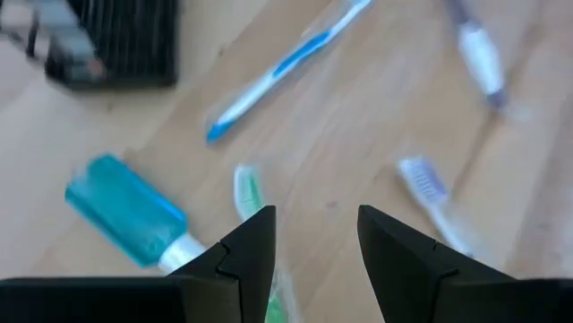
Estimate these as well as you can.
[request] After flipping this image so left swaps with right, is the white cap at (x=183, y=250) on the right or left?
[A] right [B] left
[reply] A
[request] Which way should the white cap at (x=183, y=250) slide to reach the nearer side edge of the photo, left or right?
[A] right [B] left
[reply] B
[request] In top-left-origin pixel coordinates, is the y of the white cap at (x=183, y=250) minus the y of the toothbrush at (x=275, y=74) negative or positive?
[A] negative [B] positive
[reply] B
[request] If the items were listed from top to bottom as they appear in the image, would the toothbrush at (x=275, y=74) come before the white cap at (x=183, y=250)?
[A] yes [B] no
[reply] A
